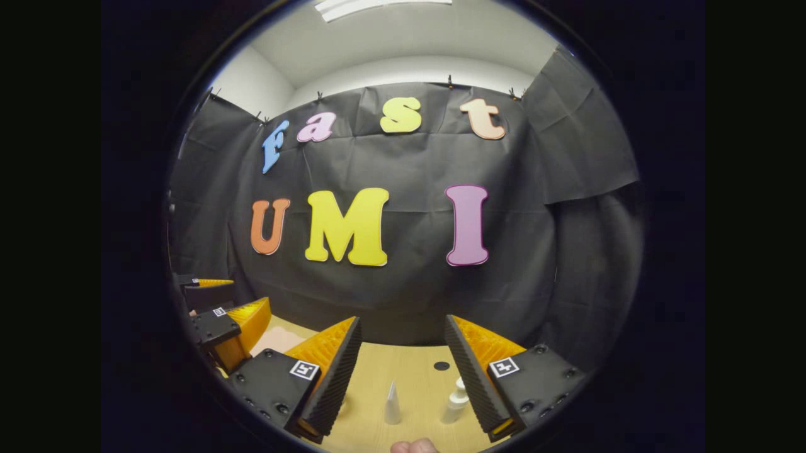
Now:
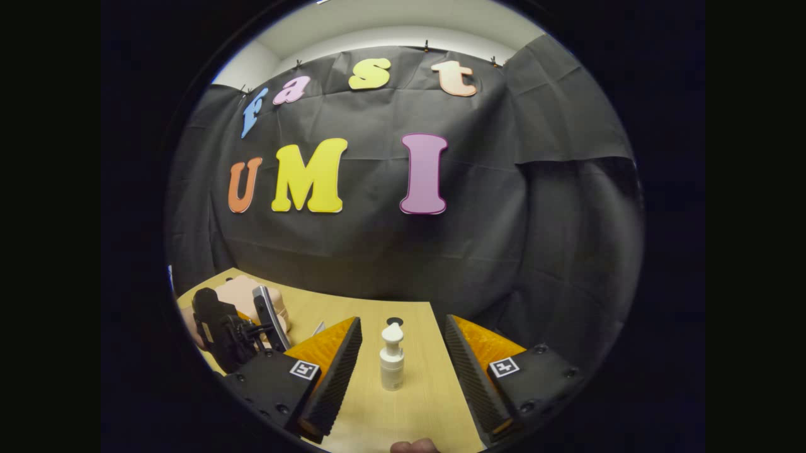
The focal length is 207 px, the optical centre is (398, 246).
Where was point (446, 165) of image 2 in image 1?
[487, 215]
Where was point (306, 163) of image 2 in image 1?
[344, 213]
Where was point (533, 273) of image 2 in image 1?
[565, 308]
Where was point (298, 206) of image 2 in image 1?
[337, 257]
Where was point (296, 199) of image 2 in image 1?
[335, 250]
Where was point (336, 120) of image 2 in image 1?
[372, 167]
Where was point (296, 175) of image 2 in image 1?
[333, 224]
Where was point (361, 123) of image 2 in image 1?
[400, 171]
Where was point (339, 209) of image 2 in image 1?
[383, 262]
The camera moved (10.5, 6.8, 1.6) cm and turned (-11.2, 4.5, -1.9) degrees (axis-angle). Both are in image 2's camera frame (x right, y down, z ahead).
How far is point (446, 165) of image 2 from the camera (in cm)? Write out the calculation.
In image 1: (487, 215)
Lens distortion: too large to triangulate
Depth by eye ≈ 70.9 cm
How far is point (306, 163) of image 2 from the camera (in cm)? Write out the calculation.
In image 1: (344, 213)
Lens distortion: too large to triangulate
Depth by eye ≈ 74.2 cm
